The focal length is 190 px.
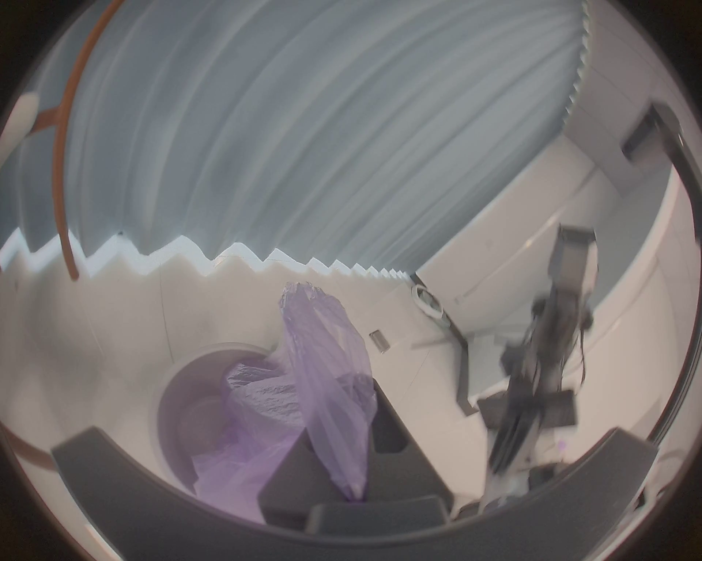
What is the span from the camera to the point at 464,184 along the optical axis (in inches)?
40.38

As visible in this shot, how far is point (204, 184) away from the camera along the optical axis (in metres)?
0.39

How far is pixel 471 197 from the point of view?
123.8 centimetres

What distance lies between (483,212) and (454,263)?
0.64 metres

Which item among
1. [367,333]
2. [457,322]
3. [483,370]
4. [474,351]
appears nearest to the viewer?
[367,333]

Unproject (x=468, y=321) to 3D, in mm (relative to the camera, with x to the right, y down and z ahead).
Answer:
(1340, 453, 1935)

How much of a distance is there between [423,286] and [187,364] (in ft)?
7.45

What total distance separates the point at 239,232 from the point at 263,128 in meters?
0.38

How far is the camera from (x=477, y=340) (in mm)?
1776

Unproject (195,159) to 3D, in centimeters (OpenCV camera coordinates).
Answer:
(-35.6, -28.0, 30.8)

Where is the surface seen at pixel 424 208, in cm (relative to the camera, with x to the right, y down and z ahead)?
(43.9, -43.7, 105.0)

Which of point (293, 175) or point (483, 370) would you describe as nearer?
point (293, 175)

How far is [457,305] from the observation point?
198.3 cm

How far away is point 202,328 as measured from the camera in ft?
1.32

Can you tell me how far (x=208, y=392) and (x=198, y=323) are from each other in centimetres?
19.8

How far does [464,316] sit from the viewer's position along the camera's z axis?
1950mm

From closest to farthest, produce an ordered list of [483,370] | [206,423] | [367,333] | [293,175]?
[206,423] → [293,175] → [367,333] → [483,370]

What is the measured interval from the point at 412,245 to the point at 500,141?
37.58 inches

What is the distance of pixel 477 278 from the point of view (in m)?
1.83

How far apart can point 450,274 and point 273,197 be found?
6.539 feet

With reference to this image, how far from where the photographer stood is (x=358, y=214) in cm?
79.6

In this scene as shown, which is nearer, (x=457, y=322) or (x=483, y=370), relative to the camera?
(x=483, y=370)

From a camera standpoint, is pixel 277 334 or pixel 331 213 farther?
pixel 331 213
